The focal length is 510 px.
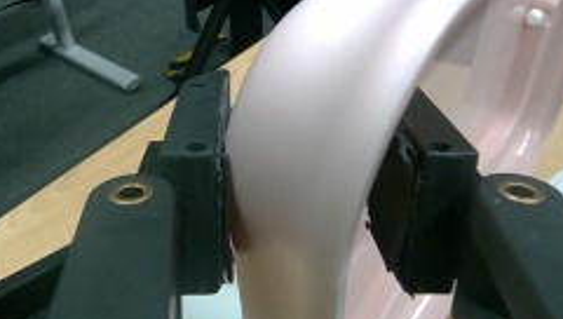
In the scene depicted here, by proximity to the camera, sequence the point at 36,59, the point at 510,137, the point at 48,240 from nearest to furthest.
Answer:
the point at 510,137, the point at 48,240, the point at 36,59

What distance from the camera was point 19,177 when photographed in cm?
135.2

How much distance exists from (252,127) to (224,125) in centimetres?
1.4

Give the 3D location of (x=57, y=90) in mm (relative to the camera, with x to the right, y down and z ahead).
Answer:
(-734, -227, 1625)

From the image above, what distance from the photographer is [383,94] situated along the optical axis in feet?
0.26

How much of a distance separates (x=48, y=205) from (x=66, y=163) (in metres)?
1.05

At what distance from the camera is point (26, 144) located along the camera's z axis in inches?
56.88

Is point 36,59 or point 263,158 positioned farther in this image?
point 36,59

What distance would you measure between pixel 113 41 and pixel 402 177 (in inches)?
75.68

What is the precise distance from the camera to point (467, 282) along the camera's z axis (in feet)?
0.28

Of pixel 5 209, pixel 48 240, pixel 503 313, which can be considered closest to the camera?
pixel 503 313

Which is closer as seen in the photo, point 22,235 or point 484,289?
point 484,289

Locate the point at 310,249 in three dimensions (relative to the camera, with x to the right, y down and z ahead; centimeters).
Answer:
(0.5, 1.5, 8.4)

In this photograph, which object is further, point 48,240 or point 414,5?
point 48,240

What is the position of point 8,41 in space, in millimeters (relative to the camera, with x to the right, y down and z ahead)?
(-1031, -446, 1847)

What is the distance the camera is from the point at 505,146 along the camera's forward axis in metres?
0.30

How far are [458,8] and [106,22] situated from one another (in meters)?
2.06

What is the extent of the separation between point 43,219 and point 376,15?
0.39 metres

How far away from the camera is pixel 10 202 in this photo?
50.87 inches

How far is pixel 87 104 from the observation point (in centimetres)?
157.1

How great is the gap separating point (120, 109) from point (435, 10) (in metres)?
1.57

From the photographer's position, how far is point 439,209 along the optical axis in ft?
0.29

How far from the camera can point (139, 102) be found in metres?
1.58
